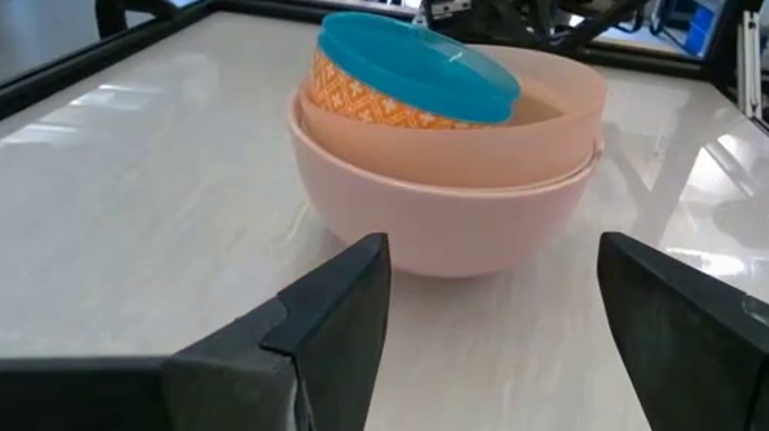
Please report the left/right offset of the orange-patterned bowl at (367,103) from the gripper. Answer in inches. Left by 1.9 inches.
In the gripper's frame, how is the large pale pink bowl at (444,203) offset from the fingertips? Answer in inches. Left by 0.5 inches, down by 1.4 inches, forward by 4.4 inches.
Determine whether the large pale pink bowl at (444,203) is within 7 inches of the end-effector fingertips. Yes.
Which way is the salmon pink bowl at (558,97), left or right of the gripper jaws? Right.
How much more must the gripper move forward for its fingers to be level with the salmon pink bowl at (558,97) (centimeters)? 22.2 centimeters.
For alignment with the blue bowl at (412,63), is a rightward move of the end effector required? No.
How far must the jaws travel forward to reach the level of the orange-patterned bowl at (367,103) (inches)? 5.5 inches.
